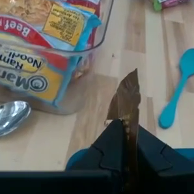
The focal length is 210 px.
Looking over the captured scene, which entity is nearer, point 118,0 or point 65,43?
point 65,43

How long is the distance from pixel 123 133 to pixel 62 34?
16.1 cm

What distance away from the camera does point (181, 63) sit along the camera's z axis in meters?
0.350

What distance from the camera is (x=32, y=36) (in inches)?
8.38

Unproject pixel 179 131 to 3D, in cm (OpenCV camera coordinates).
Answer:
(10.6, 4.5, 26.7)

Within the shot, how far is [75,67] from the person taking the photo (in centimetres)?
24.3

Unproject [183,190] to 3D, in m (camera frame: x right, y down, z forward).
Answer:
(0.018, 0.019, 0.043)

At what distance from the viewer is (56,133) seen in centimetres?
24.5

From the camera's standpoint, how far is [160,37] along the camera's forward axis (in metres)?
0.405

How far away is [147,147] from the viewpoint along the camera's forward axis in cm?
7.3

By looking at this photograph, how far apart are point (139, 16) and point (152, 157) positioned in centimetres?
43.3

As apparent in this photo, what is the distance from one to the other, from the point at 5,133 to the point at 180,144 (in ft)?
0.666

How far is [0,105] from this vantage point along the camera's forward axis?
0.239 metres

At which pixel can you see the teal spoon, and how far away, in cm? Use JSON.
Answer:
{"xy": [180, 86], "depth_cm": 31.3}

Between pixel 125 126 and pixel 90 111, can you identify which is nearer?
pixel 125 126

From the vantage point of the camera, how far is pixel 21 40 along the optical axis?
213mm

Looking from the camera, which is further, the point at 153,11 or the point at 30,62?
the point at 153,11

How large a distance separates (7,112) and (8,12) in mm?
103
